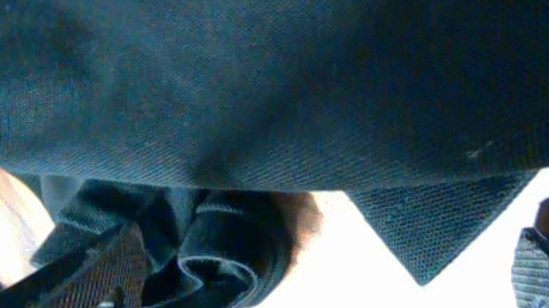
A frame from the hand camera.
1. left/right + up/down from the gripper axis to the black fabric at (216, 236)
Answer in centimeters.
It's 3.4 cm left and 2.3 cm down.
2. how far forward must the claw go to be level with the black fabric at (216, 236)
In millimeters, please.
Approximately 33 mm.
